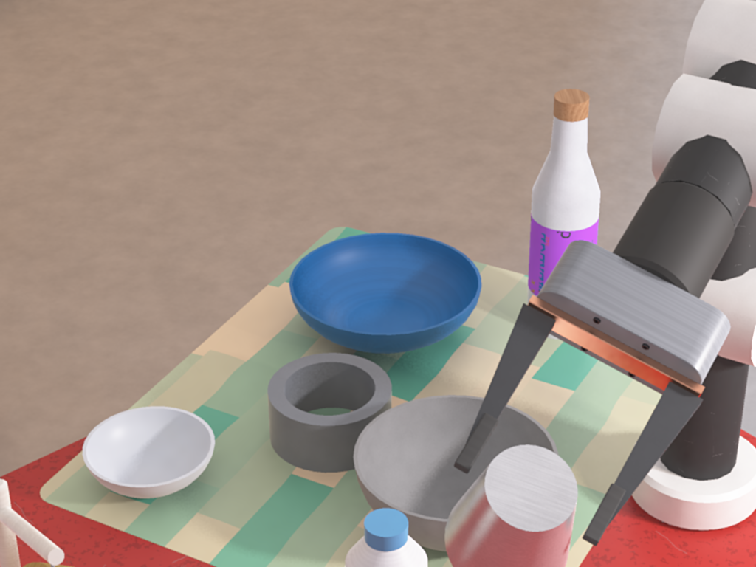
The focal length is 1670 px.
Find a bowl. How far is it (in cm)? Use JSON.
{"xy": [148, 451], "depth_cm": 138.4}
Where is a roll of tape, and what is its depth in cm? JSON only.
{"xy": [320, 391], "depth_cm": 143.0}
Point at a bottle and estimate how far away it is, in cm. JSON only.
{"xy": [562, 191], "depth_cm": 145.0}
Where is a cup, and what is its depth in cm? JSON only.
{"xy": [515, 513], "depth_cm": 93.9}
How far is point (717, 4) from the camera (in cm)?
116.1
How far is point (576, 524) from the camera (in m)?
1.307
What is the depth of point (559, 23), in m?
3.749
